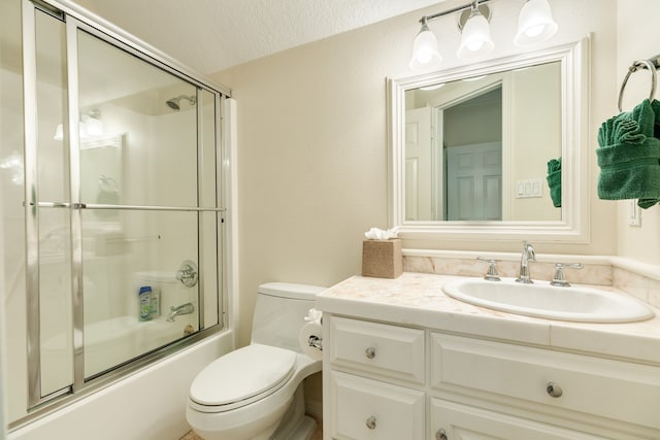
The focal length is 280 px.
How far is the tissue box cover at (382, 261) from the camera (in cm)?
123.1
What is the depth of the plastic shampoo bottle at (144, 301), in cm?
164.2
